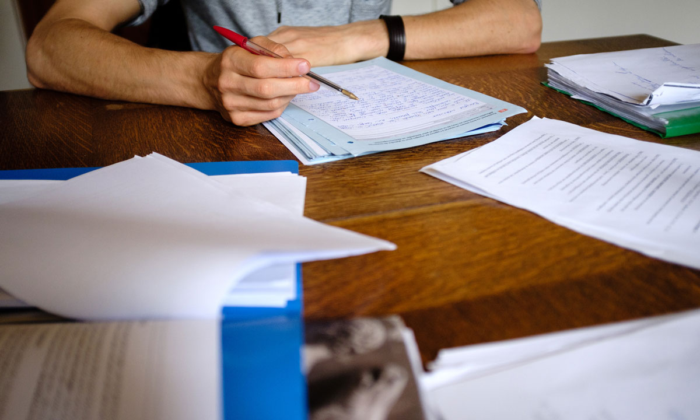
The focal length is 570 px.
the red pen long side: 131 mm
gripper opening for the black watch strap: 18 mm
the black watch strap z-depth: 627 mm
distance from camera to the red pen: 453 mm
